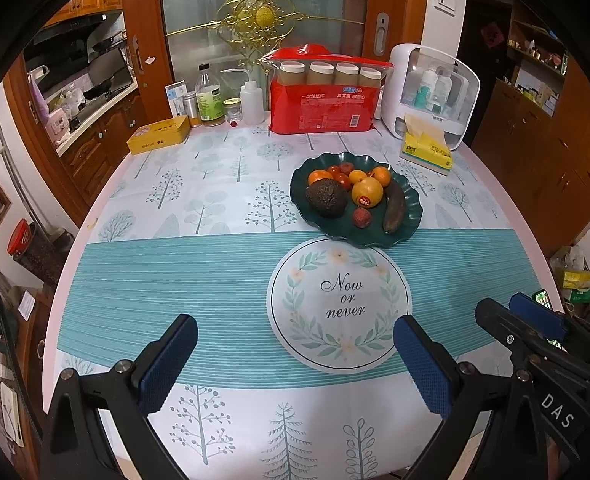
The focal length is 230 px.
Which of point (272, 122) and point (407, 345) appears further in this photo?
point (272, 122)

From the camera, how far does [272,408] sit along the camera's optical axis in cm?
21.7

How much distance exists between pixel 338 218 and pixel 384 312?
16.9 centimetres

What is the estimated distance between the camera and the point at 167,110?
61.7 cm

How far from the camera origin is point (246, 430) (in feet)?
0.649

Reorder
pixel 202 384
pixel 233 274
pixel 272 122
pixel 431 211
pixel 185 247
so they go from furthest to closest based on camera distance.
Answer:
pixel 272 122 → pixel 431 211 → pixel 185 247 → pixel 233 274 → pixel 202 384

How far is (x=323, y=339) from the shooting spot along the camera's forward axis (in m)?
0.271

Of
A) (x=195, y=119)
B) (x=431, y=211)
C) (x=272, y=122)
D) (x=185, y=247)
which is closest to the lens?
(x=185, y=247)

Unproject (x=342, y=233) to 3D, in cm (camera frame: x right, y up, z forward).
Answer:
(7.4, 1.0, 36.0)

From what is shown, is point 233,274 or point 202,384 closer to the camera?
point 202,384

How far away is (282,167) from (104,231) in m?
0.406

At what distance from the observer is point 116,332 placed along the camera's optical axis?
0.254 meters

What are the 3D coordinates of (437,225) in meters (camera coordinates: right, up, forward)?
(0.274, 0.030, 0.390)

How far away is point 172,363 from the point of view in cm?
7.9

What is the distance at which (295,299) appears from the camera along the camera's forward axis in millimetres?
303

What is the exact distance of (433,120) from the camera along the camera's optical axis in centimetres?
49.4

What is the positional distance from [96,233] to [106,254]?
0.087 metres

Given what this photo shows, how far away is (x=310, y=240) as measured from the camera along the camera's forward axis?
0.363 m

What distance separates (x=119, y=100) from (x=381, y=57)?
180.1 centimetres

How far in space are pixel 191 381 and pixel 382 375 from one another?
0.238 metres

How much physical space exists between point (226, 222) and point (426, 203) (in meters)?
0.391

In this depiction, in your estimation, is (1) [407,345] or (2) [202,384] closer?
(1) [407,345]

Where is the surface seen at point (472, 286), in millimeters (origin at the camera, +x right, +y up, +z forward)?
(304, -76, 312)
